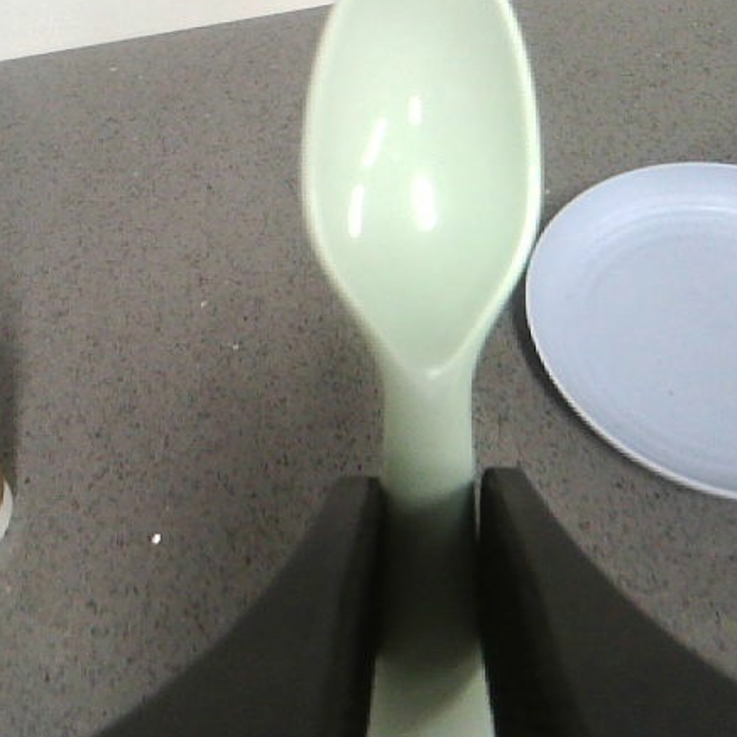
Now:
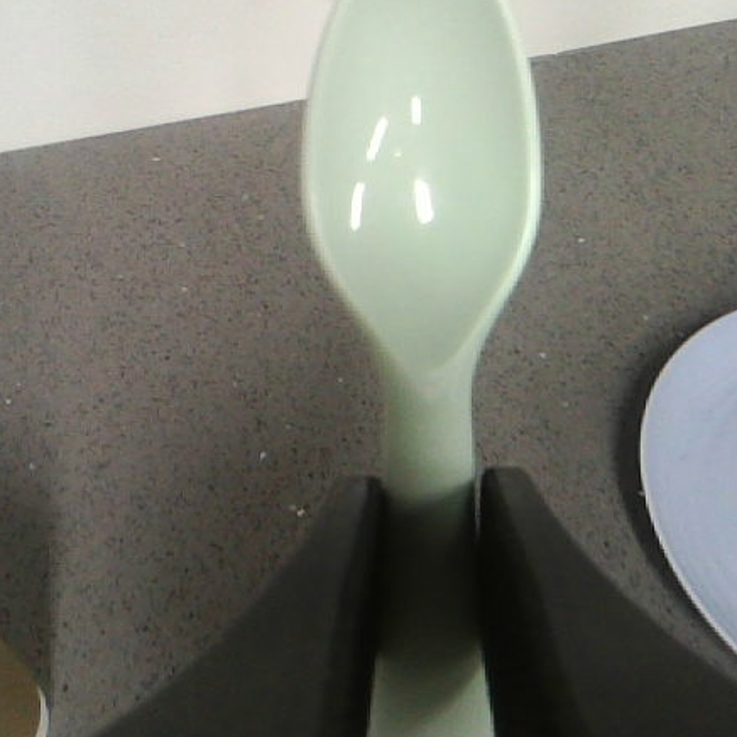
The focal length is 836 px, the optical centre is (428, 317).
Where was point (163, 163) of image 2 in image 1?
[119, 72]
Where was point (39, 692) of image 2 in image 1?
[3, 480]
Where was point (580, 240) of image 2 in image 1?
hidden
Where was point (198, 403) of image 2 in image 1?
[147, 264]
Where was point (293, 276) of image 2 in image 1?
[234, 163]
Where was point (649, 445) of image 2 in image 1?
[535, 280]
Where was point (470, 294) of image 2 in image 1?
moved
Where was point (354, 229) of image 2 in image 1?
moved
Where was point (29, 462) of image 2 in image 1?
out of view
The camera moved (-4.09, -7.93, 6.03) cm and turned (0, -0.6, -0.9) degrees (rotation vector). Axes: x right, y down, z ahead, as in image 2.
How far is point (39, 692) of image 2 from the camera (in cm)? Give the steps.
In image 1: (3, 480)
Lens distortion: small
With the camera's turn undone = (3, 480) rotated by (0, 0.6, 0.9) degrees = (11, 473)
Disparity in y = 473 − 692 = -219 px
Pixels from centre = 473 − 317 = 156 px
Depth = (focal length × move down − pixels from centre × move ahead) / disparity = (836 × (-7.93) − 156 × 6.03) / (-219) = (-6629.48 − 940.68) / (-219) = -7570.16 / (-219) = 34.6 cm
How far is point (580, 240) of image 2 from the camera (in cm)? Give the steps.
In image 1: hidden, so can't triangulate
Estimated depth ≈ 51.4 cm
